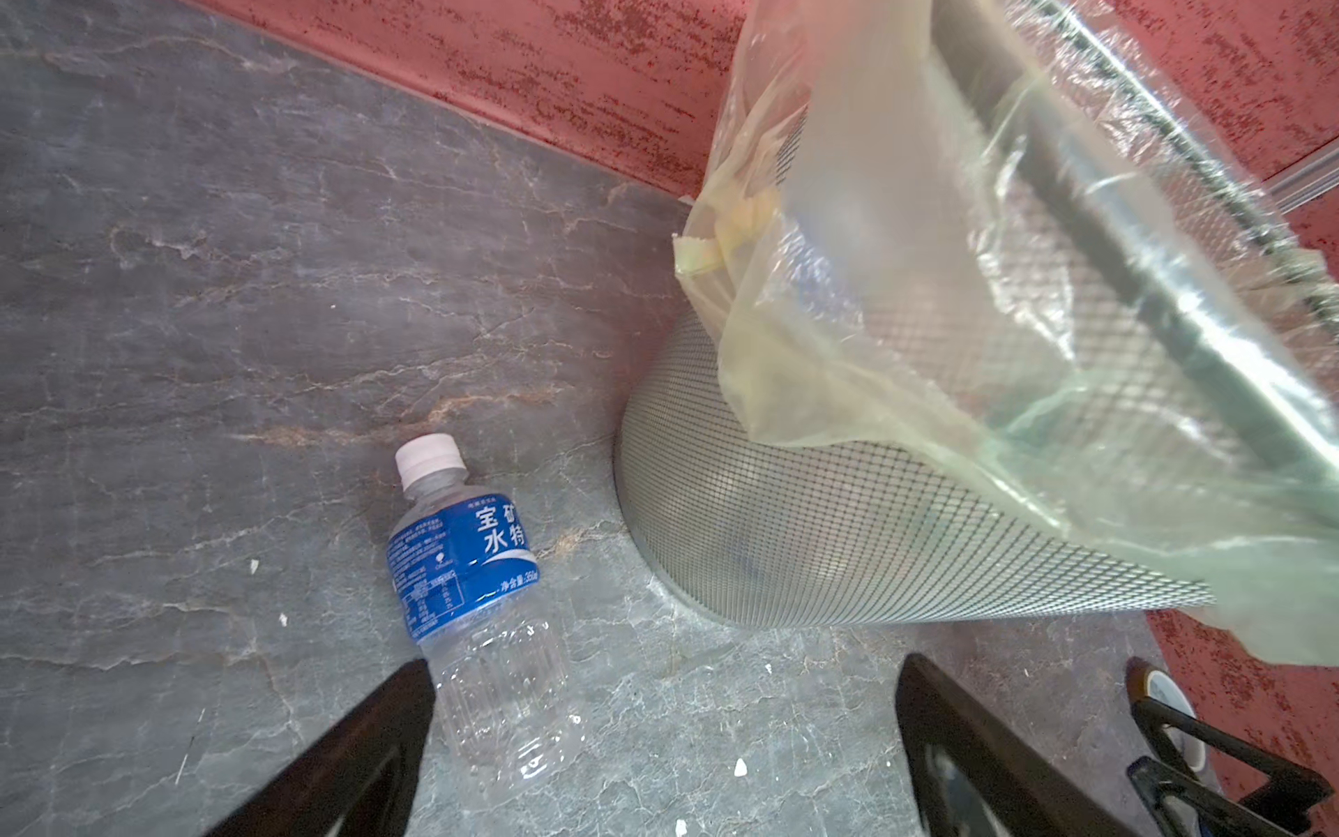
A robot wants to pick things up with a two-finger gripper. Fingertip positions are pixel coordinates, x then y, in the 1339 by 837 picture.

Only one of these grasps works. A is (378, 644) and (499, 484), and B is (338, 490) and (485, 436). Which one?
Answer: A

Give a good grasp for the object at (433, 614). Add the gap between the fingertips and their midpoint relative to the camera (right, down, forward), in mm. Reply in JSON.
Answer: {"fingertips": [[363, 582], [529, 508]], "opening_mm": 83, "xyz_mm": [-109, 61, 244]}

